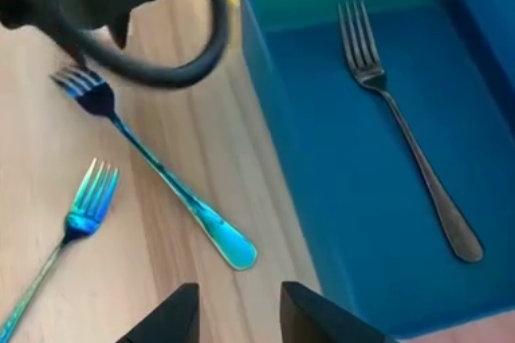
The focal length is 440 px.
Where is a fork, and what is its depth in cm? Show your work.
Position in the image: (357, 34)
Edge pixels: (341, 4), (465, 261)
Apparent size = √((465 - 341)² + (261 - 4)²) = 285 px
Real size ≈ 21.2 cm
Distance from the camera = focal length · real size / apparent size = 440 · 21.2 / 285 = 32.7 cm
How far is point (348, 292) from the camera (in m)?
0.212
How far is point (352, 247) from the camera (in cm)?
28.3
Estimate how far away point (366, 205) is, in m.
0.292
